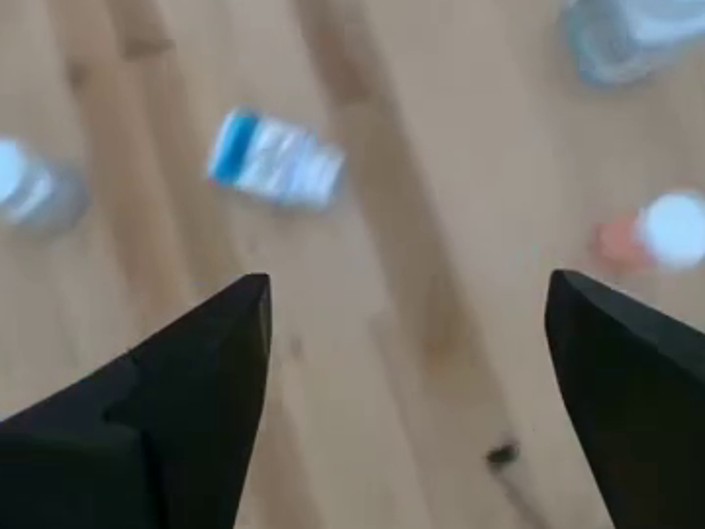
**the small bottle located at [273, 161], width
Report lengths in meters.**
0.052

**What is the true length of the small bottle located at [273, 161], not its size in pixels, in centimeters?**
8.5

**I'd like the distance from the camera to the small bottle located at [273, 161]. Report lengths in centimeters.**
41.5

